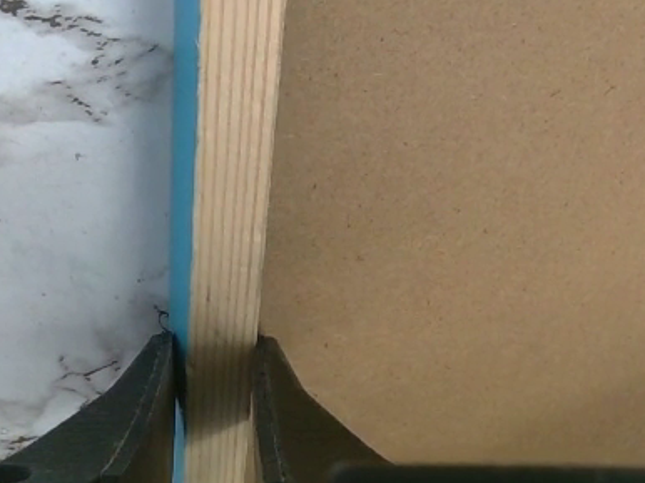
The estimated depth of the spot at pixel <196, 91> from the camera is 4.3 inches.
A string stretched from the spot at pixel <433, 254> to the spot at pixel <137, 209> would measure 2.6 inches.
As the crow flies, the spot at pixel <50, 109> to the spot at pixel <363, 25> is 2.4 inches.
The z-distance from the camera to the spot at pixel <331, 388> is 6.4 inches.
